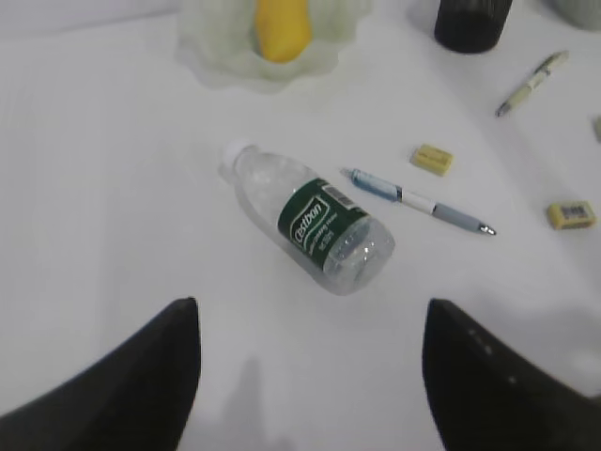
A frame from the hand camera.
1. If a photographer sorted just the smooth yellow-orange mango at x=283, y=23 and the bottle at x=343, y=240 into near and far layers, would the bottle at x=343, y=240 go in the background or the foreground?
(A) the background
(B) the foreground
(B)
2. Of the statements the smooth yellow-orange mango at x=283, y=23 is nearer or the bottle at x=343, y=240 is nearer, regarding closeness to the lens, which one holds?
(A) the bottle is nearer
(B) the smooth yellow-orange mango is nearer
(A)
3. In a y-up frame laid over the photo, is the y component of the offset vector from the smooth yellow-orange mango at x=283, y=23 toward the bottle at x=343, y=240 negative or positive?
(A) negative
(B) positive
(A)
